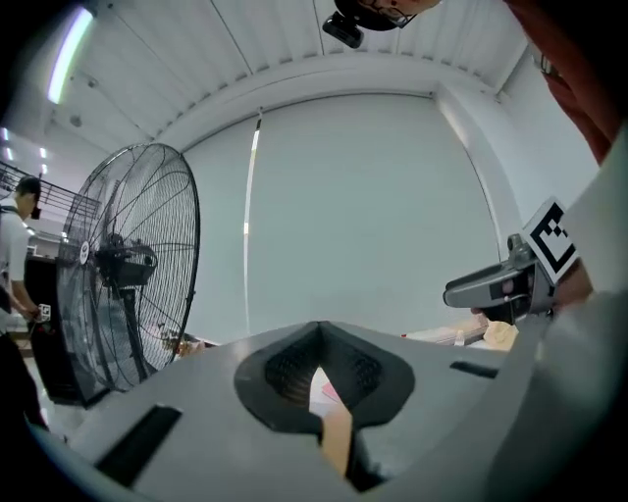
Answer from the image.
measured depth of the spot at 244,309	869 mm
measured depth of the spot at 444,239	713 mm
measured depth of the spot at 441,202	743 mm
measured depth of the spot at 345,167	884 mm
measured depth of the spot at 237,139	1132 mm
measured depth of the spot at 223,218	1007 mm
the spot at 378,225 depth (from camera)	796 mm
